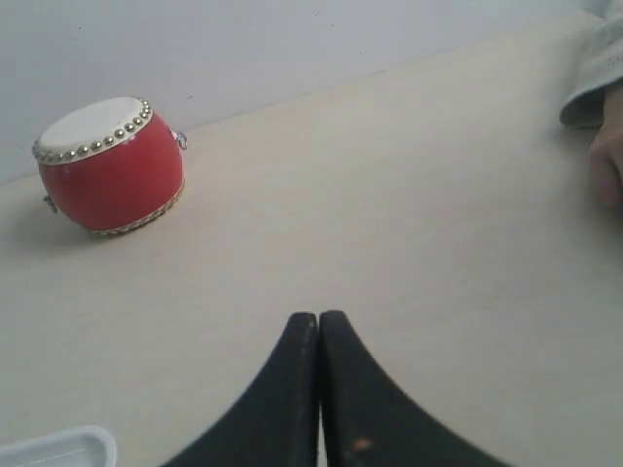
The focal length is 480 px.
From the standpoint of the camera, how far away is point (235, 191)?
512 millimetres

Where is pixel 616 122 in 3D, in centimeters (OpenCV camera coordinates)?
(22.2, -6.6, 35.1)

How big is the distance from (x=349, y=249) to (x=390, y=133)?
0.19 meters

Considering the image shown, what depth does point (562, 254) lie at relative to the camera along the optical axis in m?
0.34

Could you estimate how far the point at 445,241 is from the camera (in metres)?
0.37

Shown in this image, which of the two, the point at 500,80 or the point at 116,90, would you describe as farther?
the point at 116,90

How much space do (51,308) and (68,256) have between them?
0.248 feet

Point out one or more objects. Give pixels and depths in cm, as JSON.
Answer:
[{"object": "tray", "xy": [58, 449], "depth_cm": 30.8}, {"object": "drum", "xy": [110, 165], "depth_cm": 45.0}]

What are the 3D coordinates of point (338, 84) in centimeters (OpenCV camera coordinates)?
(3.9, -18.0, 66.9)

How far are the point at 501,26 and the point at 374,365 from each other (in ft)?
2.23

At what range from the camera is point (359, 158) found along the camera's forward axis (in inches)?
19.77

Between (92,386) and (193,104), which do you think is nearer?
(92,386)

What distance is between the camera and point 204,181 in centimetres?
54.5

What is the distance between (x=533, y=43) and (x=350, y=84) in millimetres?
236

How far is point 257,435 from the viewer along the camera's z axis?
0.224 ft

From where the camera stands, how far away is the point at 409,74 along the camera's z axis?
25.07 inches

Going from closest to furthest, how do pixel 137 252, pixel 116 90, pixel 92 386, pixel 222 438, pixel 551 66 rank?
pixel 222 438
pixel 92 386
pixel 137 252
pixel 551 66
pixel 116 90

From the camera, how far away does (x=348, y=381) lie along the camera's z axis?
8.4cm
